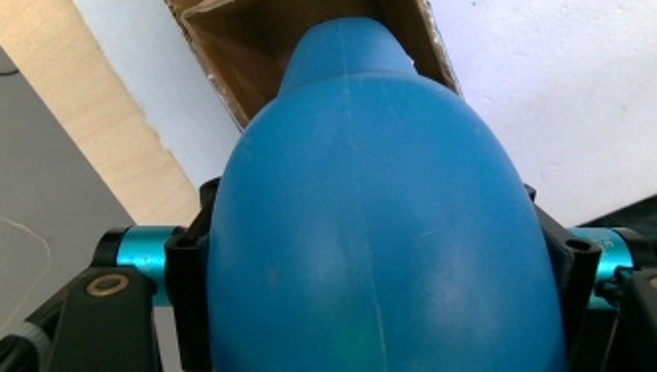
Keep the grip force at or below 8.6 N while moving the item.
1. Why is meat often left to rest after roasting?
Resting helps the meat keep more of its juices when it is cut.
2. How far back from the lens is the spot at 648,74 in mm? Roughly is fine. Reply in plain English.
The distance between the lens and the spot at 648,74 is 343 millimeters.
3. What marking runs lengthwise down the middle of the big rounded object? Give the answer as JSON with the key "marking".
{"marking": "a thin pale line"}
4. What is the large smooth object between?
The large blue object is between the two black jaws of the gripper.
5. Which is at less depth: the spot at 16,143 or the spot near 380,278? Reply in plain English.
In the depth comparison of the spot at 16,143 and the spot near 380,278, the closer one is the spot near 380,278.
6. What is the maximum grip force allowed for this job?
8.6 N
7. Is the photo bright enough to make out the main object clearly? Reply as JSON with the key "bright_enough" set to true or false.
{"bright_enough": true}
